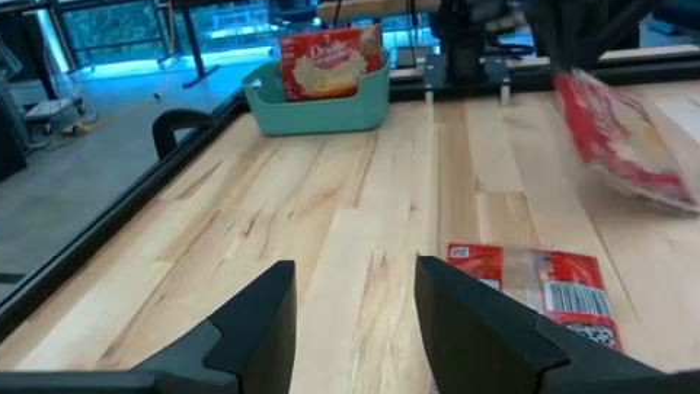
Query: What's the distance to pixel (76, 63) from the camera position?
1: 2.1 m
2: 9.9 m
3: 4.6 m
4: 1.0 m
Result: 3
Query: Pixel (76, 63) from pixel (253, 37), distance?
1: 0.7 m
2: 1.9 m
3: 1.1 m
Result: 2
Query: camera to pixel (147, 128) distance pls
1: 1.2 m
2: 2.1 m
3: 3.7 m
Result: 3
Query: Is pixel (527, 121) or pixel (510, 358) the nearer one?
1: pixel (510, 358)
2: pixel (527, 121)
Result: 1
Query: the depth at pixel (253, 37)?
1: 1.1 m
2: 2.2 m
3: 4.3 m
4: 0.6 m
Result: 3
